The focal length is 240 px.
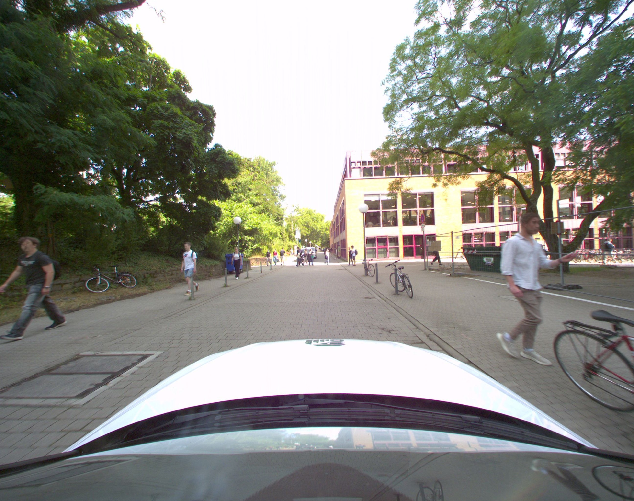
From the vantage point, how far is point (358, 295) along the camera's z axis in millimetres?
7861

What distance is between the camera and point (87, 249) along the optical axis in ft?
32.2

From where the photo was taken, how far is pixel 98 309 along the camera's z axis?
6523 millimetres

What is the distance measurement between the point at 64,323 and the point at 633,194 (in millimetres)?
12763

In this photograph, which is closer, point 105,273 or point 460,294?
point 460,294

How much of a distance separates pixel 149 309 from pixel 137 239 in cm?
529

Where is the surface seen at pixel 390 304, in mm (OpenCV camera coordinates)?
(1860, 1481, 6425)

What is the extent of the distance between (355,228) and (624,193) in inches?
830

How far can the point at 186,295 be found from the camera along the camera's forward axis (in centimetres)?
844

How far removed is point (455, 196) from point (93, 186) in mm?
29295

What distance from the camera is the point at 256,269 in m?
19.3

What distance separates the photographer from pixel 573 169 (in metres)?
6.04

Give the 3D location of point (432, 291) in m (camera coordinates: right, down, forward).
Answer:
(3.49, 1.33, 7.48)

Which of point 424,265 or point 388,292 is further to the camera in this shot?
point 424,265

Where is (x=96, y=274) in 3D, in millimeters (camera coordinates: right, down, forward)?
(-8096, 909, 8539)

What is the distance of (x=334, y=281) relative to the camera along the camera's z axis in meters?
11.5

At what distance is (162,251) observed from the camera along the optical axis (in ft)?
40.7

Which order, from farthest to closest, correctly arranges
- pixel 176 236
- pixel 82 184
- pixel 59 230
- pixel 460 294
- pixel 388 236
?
pixel 388 236 > pixel 176 236 > pixel 59 230 > pixel 82 184 > pixel 460 294

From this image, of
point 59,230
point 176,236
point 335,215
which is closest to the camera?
point 59,230

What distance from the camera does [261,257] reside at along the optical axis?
82.2 ft

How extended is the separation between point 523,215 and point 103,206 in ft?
31.6

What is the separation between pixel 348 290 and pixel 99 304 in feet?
25.7

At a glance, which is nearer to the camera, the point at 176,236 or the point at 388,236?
the point at 176,236
